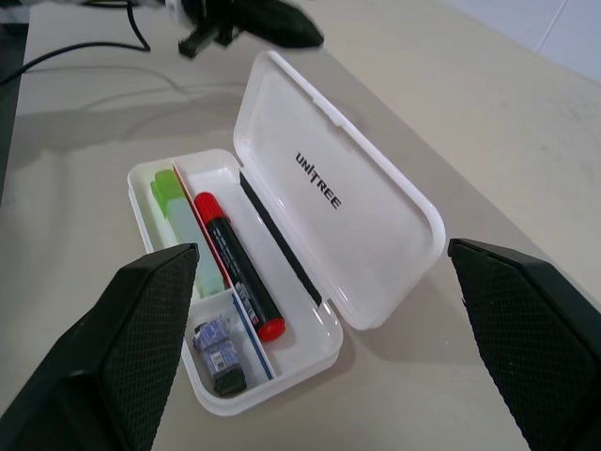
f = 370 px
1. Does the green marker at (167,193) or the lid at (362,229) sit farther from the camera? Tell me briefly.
The green marker is farther.
